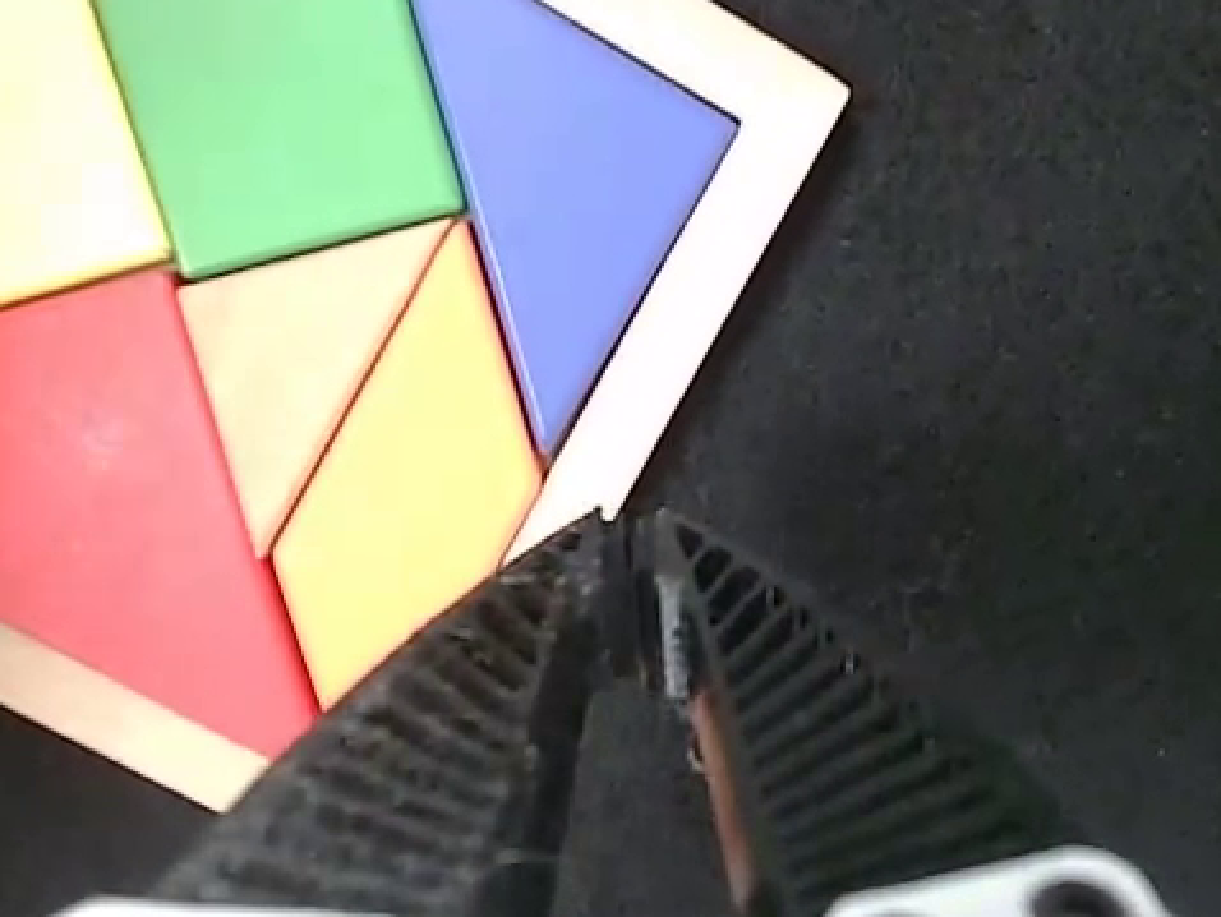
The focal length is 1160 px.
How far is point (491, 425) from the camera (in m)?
0.156
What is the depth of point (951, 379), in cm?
16.0
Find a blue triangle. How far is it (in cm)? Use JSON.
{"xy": [573, 203], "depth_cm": 15.3}
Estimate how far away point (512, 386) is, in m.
0.156
